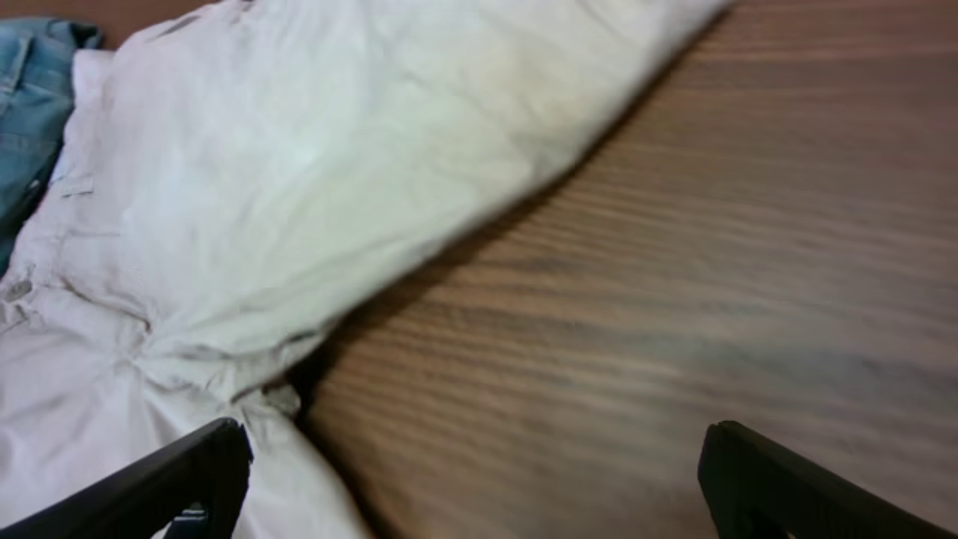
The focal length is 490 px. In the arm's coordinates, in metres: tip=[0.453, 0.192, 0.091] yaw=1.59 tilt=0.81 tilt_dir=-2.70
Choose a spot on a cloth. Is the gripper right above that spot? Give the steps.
Cloth: at (304, 134)
Where the gripper would land: (579, 432)
Gap right in the picture ≈ -0.150 m
Gap up in the picture ≈ 0.161 m
Picture right, in the arm's axes = (cos(yaw), sin(yaw)) = (cos(1.59), sin(1.59)) = (-0.019, 1.000)
Picture up, in the arm's axes = (-sin(yaw), cos(yaw)) = (-1.000, -0.019)
Move = gap right × picture right + gap up × picture up = -0.150 × (-0.019, 1.000) + 0.161 × (-1.000, -0.019) = (-0.158, -0.153) m
New position = tip + move = (0.453, 0.192) + (-0.158, -0.153) = (0.295, 0.039) m
Length of the move = √((-0.158)² + (-0.153)²) = 0.220 m
Lined up (within 0.02 m)? 0.220 ≥ 0.02, so no
